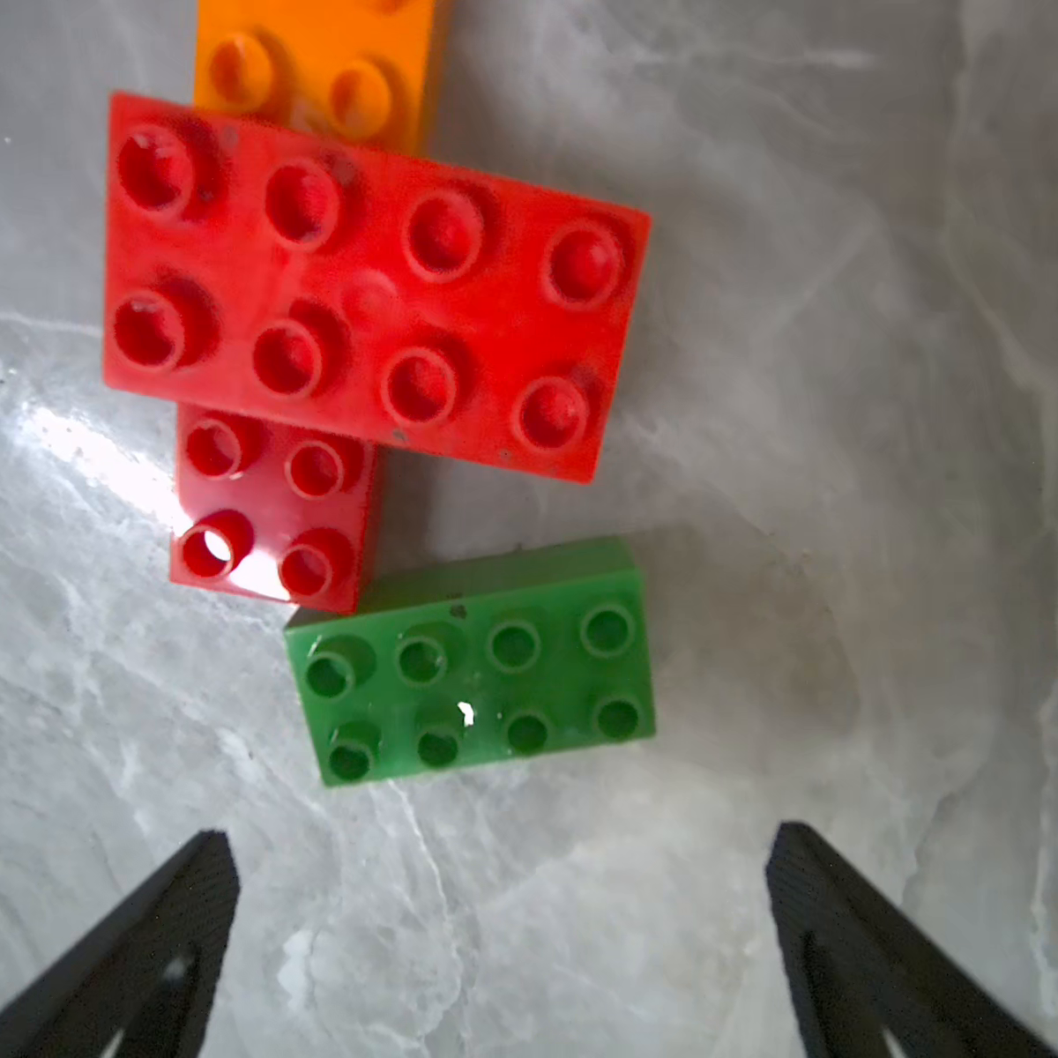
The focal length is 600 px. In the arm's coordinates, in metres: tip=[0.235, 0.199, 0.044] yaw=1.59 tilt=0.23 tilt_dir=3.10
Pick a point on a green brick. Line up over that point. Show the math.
Green brick: at (485, 659)
Going straight down, the gripper lands at: (491, 728)
Error right in the picture: about -0.002 m
Error up in the picture: about 0.025 m
Picture right, in the arm's axes = (cos(yaw), sin(yaw)) = (cos(1.59), sin(1.59)) = (-0.019, 1.000)
Picture up, in the arm's axes = (-sin(yaw), cos(yaw)) = (-1.000, -0.019)
Move = error right * picture right + error up * picture up = -0.002 * (-0.019, 1.000) + 0.025 * (-1.000, -0.019) = (-0.025, -0.002) m
Goal = tip + move = (0.235, 0.199) + (-0.025, -0.002) = (0.210, 0.197) m
Length of the move = sqrt((-0.025)^2 + (-0.002)^2) = 0.025 m
Lined up already (within 0.02 m)? 0.025 >= 0.02, so no
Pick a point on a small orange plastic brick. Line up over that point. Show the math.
Small orange plastic brick: at (326, 68)
Going straight down, the gripper lands at: (491, 728)
Error right in the picture: about -0.024 m
Error up in the picture: about 0.110 m
Picture right, in the arm's axes = (cos(yaw), sin(yaw)) = (cos(1.59), sin(1.59)) = (-0.019, 1.000)
Picture up, in the arm's axes = (-sin(yaw), cos(yaw)) = (-1.000, -0.019)
Move = error right * picture right + error up * picture up = -0.024 * (-0.019, 1.000) + 0.110 * (-1.000, -0.019) = (-0.110, -0.026) m
Goal = tip + move = (0.235, 0.199) + (-0.110, -0.026) = (0.125, 0.173) m
Length of the move = sqrt((-0.110)^2 + (-0.026)^2) = 0.113 m
Lined up already (within 0.02 m)? 0.113 >= 0.02, so no
